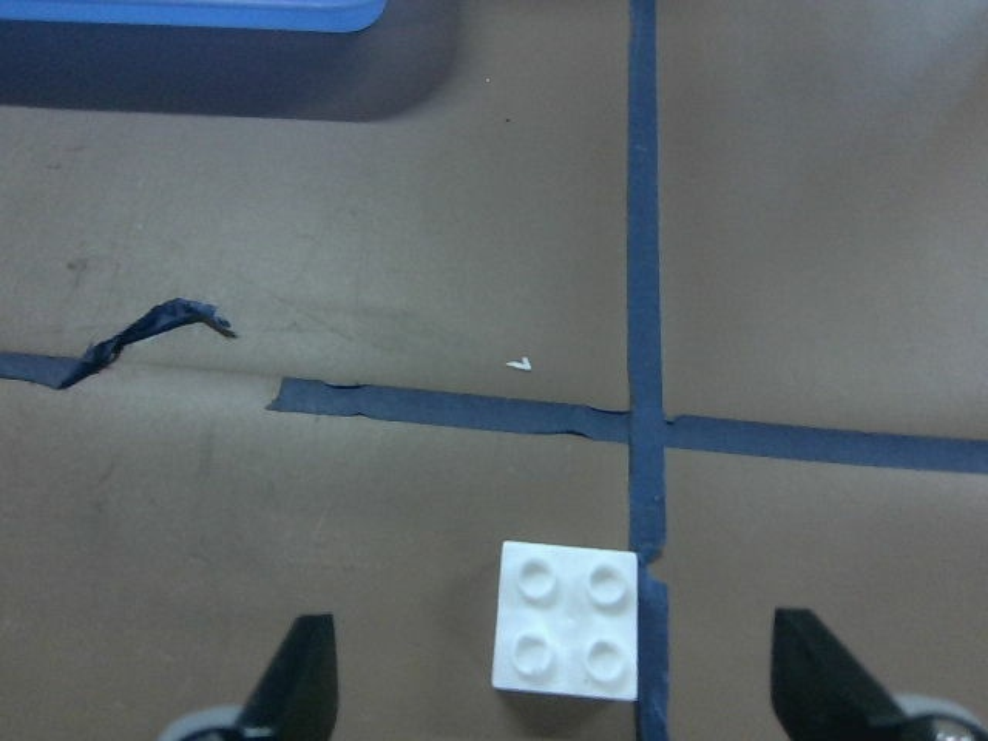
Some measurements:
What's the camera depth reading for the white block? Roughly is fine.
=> 16 centimetres.
